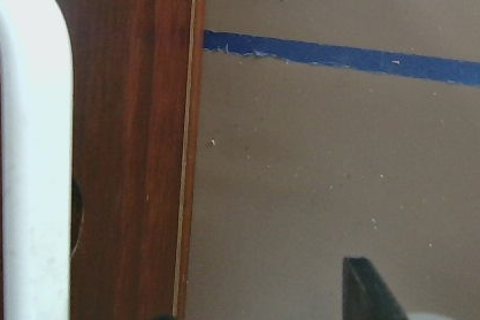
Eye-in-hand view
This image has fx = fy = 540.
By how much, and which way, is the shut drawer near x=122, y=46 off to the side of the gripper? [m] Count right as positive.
-0.047

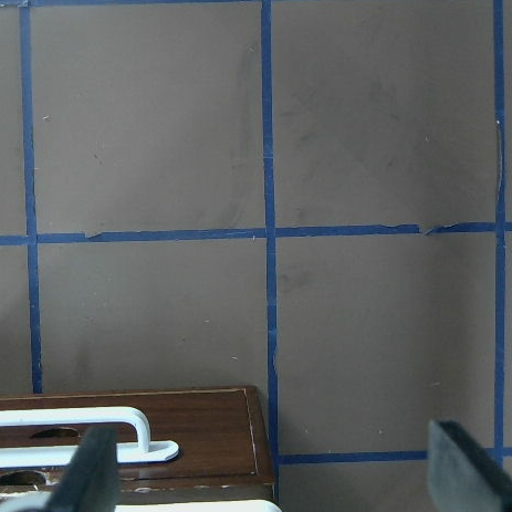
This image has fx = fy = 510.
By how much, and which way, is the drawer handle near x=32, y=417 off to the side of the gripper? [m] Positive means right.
-0.156

